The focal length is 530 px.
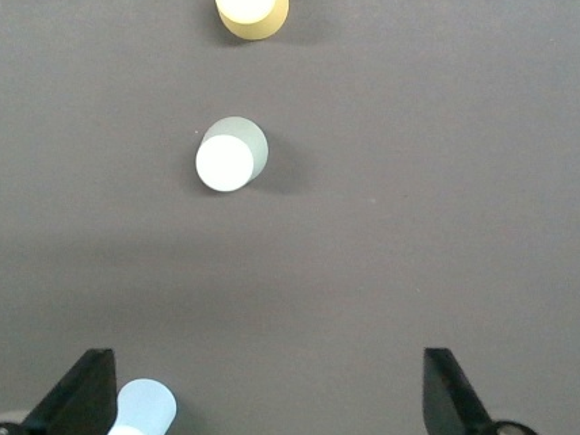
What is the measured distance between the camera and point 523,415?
67.0cm

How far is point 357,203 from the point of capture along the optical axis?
60.3 centimetres

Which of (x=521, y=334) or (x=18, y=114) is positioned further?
(x=521, y=334)

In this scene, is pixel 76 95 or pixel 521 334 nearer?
pixel 76 95

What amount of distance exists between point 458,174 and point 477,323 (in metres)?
0.19

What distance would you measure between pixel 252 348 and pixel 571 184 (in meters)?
0.42

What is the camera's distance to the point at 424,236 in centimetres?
61.2

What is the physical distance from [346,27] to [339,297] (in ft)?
1.02

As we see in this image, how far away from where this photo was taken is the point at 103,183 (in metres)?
0.60

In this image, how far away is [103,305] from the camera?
0.65 metres

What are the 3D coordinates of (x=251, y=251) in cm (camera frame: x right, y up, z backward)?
(-4.5, -3.9, -62.2)

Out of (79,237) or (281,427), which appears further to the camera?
(281,427)

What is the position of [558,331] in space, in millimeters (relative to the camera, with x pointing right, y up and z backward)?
(325, -137, -639)

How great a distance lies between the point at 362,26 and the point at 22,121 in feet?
1.30

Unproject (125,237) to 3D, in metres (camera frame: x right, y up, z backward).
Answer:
(-0.194, -0.023, -0.621)

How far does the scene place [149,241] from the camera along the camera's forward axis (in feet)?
2.04

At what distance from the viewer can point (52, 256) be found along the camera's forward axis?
0.63 meters

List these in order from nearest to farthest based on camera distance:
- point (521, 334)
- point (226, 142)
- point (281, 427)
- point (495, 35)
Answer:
1. point (226, 142)
2. point (495, 35)
3. point (521, 334)
4. point (281, 427)

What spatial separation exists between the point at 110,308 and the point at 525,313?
0.50 meters

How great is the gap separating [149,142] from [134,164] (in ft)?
0.10

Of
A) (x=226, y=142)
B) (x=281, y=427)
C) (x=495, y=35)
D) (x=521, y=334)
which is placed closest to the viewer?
(x=226, y=142)

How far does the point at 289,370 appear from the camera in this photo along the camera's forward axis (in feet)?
2.17

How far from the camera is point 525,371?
65.4 centimetres
